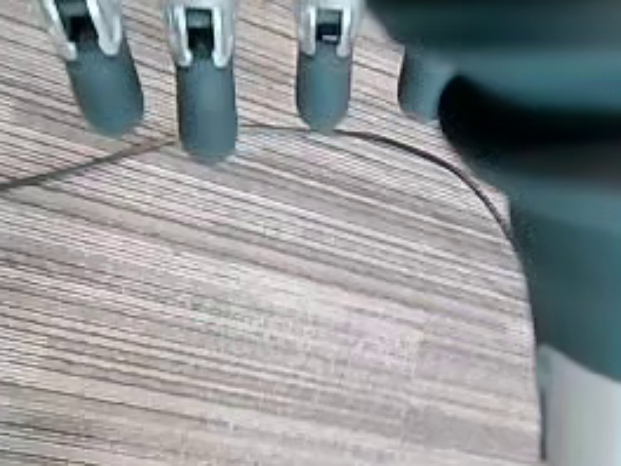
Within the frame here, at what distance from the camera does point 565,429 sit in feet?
0.46

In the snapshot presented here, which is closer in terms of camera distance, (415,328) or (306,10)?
(306,10)

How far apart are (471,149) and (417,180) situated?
537 mm

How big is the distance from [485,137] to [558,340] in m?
0.04

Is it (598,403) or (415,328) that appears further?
(415,328)

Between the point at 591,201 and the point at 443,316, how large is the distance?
0.55 m

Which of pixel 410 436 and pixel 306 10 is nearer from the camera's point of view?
pixel 306 10

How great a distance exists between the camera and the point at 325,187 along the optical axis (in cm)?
61.3

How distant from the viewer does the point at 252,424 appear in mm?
573

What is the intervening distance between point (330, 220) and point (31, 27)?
0.27 m

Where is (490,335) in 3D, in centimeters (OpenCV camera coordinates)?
(16.4, 9.2, 64.1)

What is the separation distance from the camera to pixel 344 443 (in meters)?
0.59

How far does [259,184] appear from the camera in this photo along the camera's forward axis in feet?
1.96

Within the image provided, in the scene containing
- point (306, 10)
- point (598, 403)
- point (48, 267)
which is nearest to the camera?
point (598, 403)

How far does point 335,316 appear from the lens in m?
0.60

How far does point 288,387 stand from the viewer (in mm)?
585

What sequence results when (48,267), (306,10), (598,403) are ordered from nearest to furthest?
(598,403) < (306,10) < (48,267)

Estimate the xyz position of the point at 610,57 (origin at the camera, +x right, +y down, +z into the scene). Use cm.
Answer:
(3.4, -2.0, 8.1)

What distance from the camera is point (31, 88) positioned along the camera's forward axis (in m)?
0.55

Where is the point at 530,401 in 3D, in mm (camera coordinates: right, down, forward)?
(203, 154, 646)

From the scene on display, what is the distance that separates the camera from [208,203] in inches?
22.96

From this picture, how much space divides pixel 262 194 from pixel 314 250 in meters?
0.06

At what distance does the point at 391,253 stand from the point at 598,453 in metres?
0.49
